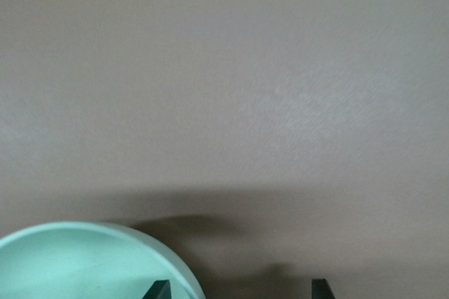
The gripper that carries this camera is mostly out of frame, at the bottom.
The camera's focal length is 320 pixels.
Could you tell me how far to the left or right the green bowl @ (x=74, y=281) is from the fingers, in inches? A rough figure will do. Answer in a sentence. Taken left-right from the claw, the green bowl @ (x=74, y=281) is located 4 inches to the left.
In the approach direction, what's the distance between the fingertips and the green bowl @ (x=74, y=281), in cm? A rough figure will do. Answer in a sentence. To be level with the green bowl @ (x=74, y=281), the gripper must still advance 3 centimeters.
